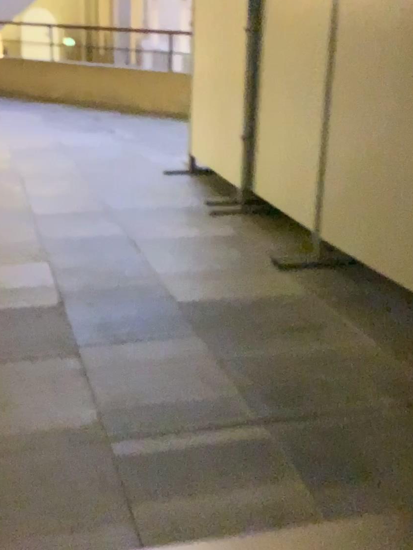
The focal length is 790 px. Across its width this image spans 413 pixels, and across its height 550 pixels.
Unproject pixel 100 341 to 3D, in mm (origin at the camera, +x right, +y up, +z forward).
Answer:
(-378, -238, 2834)

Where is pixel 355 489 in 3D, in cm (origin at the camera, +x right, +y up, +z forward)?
(37, -54, 199)

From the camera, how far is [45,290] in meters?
3.32

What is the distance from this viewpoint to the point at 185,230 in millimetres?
4258

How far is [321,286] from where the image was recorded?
3504mm

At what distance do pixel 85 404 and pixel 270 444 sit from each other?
22.6 inches

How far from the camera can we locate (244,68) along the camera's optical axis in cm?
461

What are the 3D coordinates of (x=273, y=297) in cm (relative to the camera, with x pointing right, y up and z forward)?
(28, -9, 334)

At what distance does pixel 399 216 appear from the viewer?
309 centimetres

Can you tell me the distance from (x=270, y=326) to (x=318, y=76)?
132 cm

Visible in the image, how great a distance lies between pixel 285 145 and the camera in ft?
13.5

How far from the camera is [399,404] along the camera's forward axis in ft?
8.01

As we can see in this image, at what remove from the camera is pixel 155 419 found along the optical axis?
2.31m

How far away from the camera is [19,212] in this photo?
4.49m
